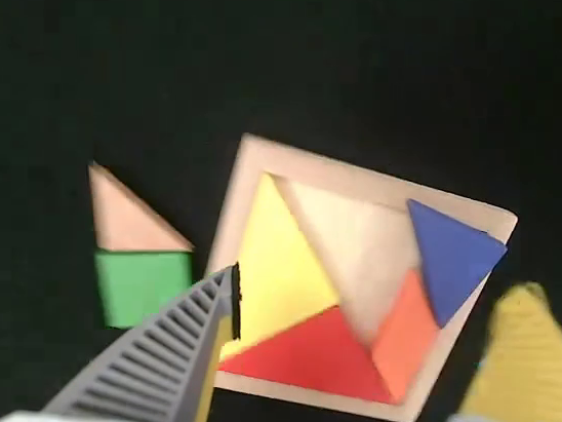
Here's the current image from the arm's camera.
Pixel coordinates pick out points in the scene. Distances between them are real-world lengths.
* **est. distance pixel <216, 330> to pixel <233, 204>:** 90mm.
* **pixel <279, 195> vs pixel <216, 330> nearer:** Pixel <216, 330>.
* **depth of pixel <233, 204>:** 189mm.
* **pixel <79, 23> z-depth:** 163mm.
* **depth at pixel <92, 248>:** 198mm.
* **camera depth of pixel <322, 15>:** 169mm.
